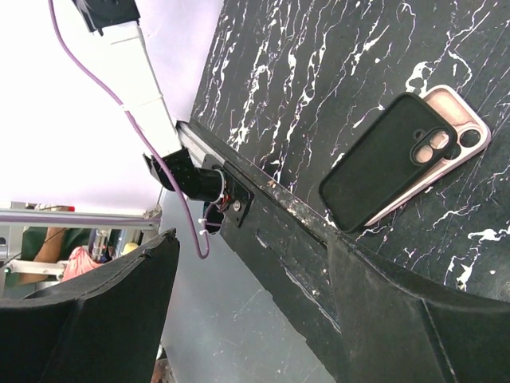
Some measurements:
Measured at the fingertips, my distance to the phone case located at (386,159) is 22.5 cm.
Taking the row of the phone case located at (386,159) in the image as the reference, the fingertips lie below it.
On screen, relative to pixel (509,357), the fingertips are higher.
